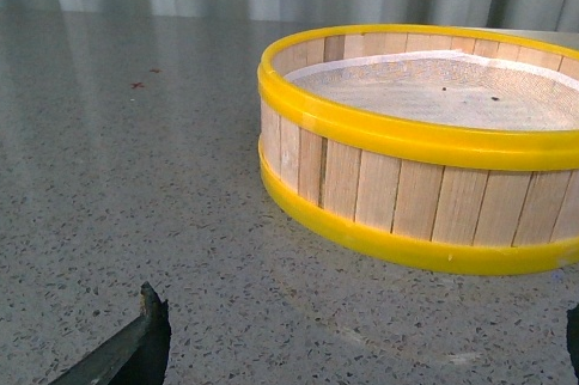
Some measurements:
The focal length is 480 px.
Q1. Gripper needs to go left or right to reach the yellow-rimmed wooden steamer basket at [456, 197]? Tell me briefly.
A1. Right, no doubt.

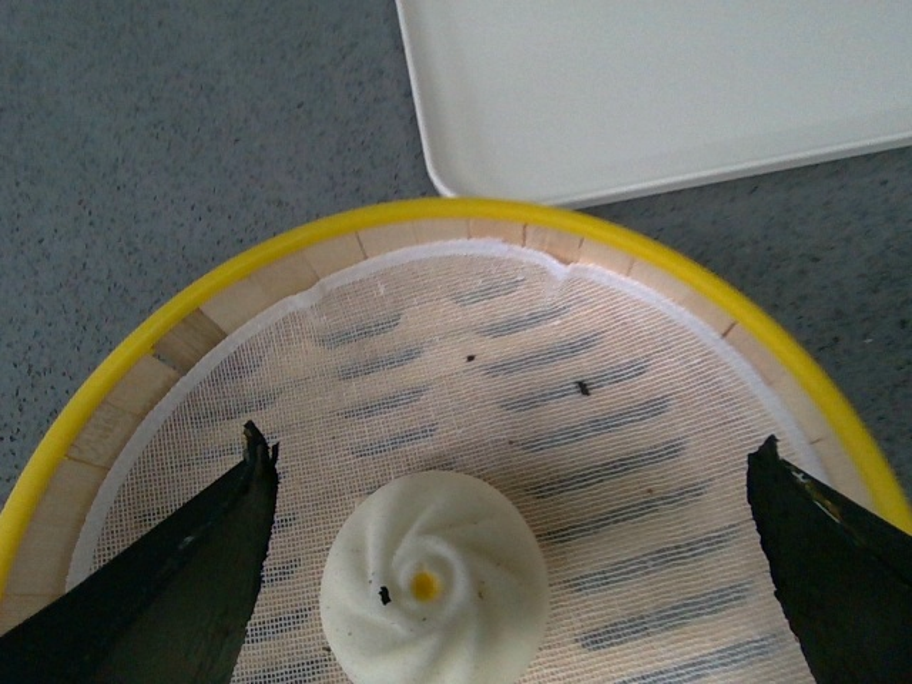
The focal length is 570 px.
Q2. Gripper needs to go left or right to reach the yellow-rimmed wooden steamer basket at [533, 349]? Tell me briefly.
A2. Right, no doubt.

